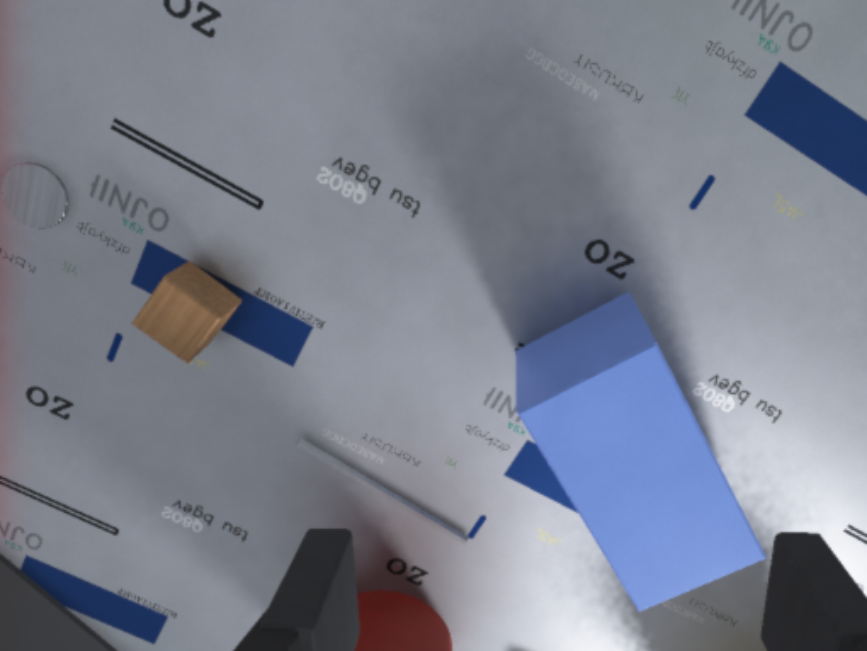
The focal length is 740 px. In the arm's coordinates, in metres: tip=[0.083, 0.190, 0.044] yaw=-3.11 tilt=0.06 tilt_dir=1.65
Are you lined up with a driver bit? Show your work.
Driver bit: pixel (381, 490)
Spot straight below the gripper: (545, 422)
Error right in the picture ≈ -0.063 m
Error up in the picture ≈ -0.056 m
Picture right, in the arm's axes = (cos(yaw), sin(yaw)) = (cos(-3.11), sin(-3.11)) = (-1.000, -0.032)
Picture up, in the arm's axes = (-sin(yaw), cos(yaw)) = (0.032, -1.000)
Move = error right * picture right + error up * picture up = -0.063 * (-1.000, -0.032) + (-0.056) * (0.032, -1.000) = (0.061, 0.058) m
New position = tip + move = (0.083, 0.190) + (0.061, 0.058) = (0.144, 0.248) m
Distance to move = sqrt(0.061^2 + 0.058^2) = 0.084 m
Lined up (within 0.02 m)? 0.084 >= 0.02, so no
